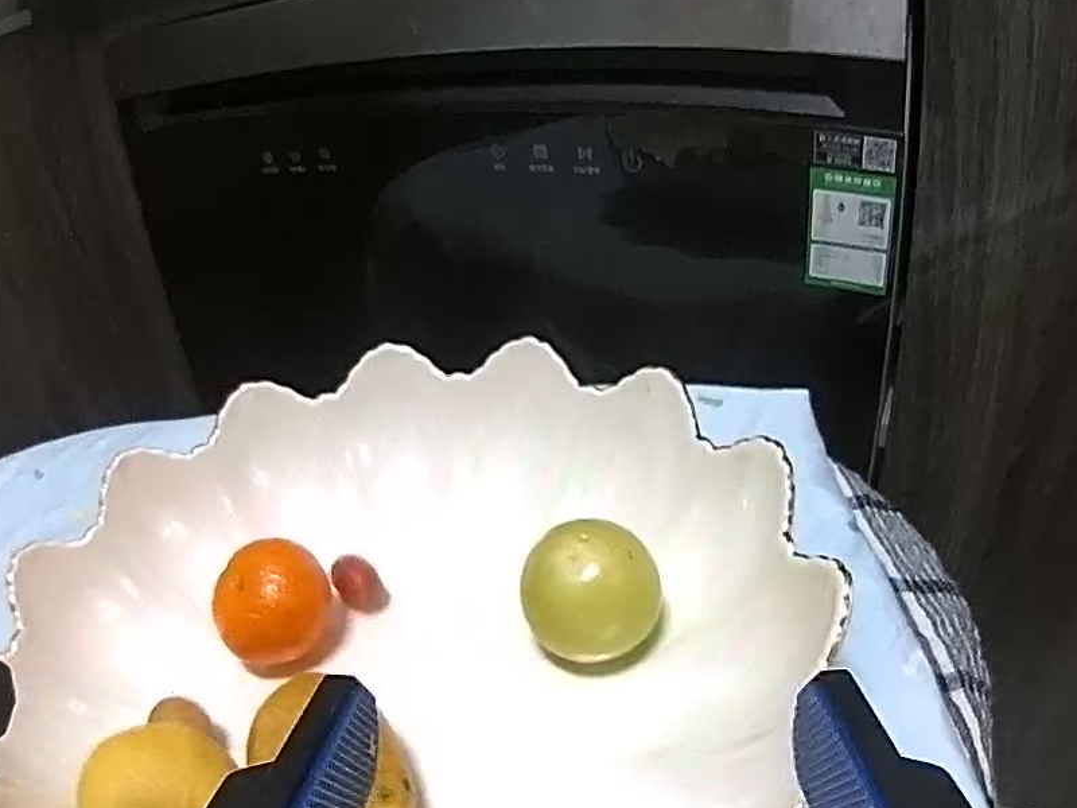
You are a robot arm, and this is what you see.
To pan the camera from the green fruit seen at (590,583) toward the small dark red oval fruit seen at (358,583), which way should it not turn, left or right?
Right
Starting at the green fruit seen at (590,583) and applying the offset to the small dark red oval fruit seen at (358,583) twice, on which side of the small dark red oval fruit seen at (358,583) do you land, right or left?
Left
